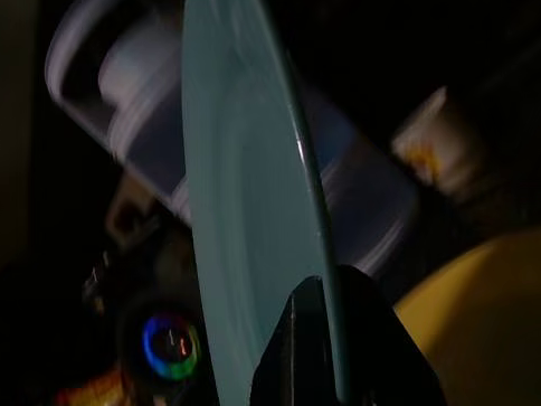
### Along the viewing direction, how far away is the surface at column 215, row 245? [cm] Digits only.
22.1

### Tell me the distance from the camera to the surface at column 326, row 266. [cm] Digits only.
7.6

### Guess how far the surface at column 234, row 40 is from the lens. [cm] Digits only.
14.6

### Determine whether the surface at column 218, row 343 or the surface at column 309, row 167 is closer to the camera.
surface at column 309, row 167

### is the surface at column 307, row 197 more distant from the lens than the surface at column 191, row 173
no

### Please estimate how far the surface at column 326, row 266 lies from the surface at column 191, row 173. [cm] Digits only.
16.6

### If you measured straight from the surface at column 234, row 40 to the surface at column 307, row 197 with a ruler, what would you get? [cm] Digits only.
8.7

